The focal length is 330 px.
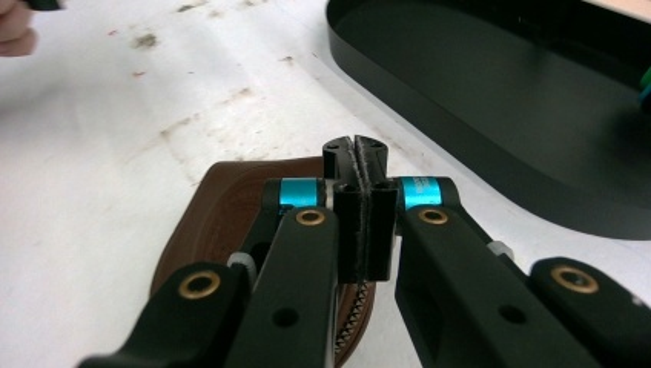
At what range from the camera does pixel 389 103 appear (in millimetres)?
235

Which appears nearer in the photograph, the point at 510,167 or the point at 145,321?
the point at 145,321

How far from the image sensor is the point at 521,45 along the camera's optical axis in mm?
262

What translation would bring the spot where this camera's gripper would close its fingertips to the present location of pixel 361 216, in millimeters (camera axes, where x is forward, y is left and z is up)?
(-21, -1, -3)

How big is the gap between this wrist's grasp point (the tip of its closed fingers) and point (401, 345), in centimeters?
8.0

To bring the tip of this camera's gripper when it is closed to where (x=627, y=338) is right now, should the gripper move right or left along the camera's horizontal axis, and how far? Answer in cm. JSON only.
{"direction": "right", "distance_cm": 3.5}

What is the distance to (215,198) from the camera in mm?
171

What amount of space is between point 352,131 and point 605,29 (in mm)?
192

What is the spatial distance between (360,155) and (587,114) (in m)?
0.196

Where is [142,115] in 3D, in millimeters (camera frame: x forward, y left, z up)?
(263, 145, 54)

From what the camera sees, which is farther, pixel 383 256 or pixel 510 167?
pixel 510 167

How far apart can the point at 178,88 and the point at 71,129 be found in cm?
8.8

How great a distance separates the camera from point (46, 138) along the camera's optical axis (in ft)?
0.849

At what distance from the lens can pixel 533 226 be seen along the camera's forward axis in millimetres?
175

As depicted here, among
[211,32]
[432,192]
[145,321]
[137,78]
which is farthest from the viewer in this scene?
[211,32]

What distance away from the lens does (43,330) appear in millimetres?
170

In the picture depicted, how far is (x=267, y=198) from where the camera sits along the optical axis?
9.1 cm

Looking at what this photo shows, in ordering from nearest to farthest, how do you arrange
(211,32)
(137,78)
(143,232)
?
(143,232)
(137,78)
(211,32)

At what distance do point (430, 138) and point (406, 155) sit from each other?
21 millimetres

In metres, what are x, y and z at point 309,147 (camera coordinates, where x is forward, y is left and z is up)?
(0.223, 0.011, 0.024)

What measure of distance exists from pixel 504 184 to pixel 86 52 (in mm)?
390

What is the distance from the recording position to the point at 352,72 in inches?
10.02

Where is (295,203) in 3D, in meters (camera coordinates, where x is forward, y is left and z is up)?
(0.090, 0.008, -0.005)

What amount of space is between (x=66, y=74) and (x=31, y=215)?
0.164 meters

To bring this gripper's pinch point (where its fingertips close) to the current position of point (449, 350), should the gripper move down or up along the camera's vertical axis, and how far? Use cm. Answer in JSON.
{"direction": "down", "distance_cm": 2.3}

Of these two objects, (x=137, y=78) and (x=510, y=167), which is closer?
(x=510, y=167)

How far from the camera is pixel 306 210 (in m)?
0.079
